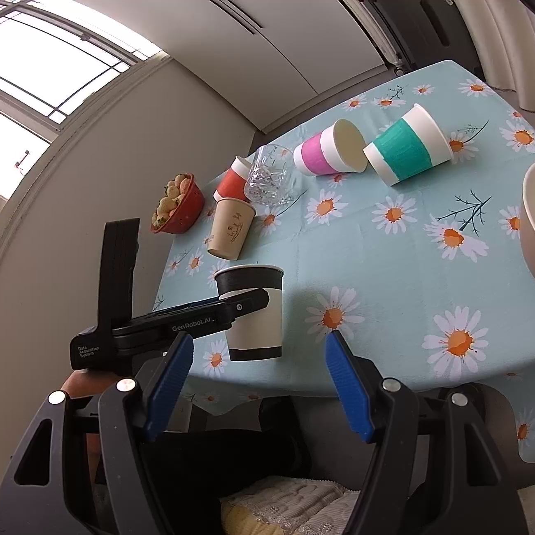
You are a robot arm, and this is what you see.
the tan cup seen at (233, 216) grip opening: 2 in
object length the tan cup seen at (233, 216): 4 in
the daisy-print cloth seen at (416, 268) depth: 8 in
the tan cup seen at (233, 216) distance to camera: 15 in
